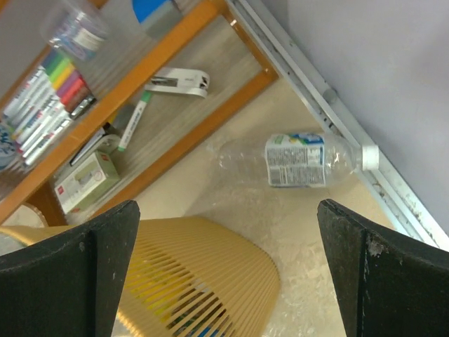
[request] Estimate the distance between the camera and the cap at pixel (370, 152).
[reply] 0.410 m
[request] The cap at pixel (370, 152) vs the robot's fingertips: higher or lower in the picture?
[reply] higher
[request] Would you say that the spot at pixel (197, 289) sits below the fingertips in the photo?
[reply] yes
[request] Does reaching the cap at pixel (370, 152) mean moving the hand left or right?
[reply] right
